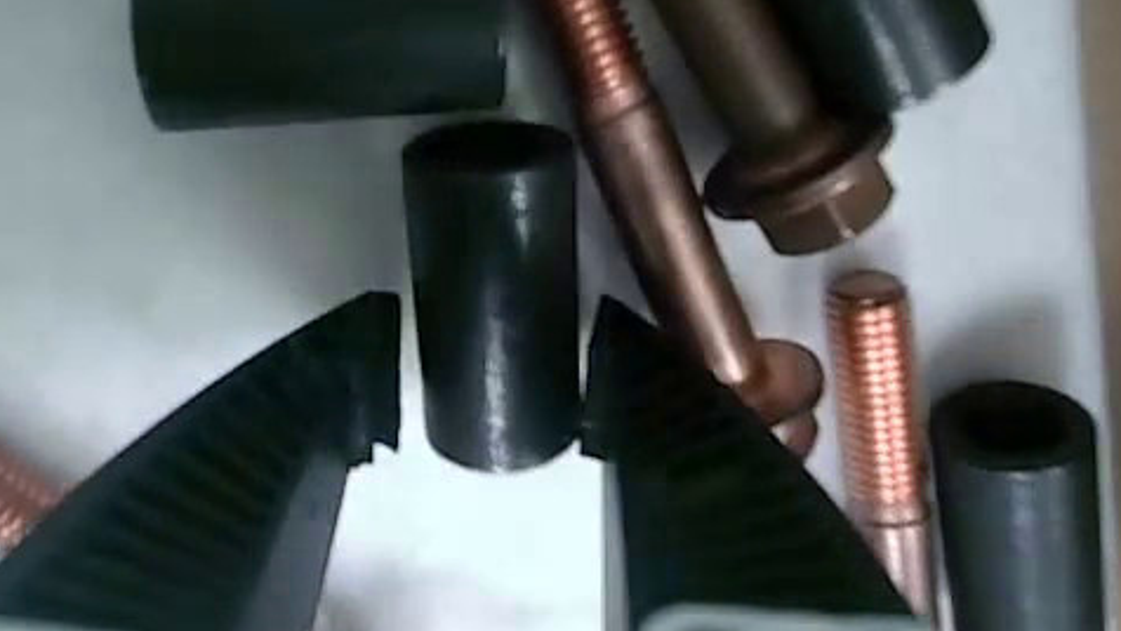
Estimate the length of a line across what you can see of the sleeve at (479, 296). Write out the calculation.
Actual span ≈ 1.7 cm
Edges: (414, 297), (579, 295)
Span in the image = √((579 − 414)² + (297 − 295)²) = 165 px
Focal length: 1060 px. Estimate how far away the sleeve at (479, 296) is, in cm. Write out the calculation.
Depth = focal length × actual span ÷ span in the image = 1060 × 1.7 ÷ 165 = 10.9 cm
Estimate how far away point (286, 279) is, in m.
0.12
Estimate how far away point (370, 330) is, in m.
0.12
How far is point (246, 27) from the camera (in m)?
0.10
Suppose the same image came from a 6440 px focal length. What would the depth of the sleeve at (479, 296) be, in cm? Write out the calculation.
Depth = focal length × actual span ÷ span in the image = 6440 × 1.7 ÷ 165 = 66.4 cm
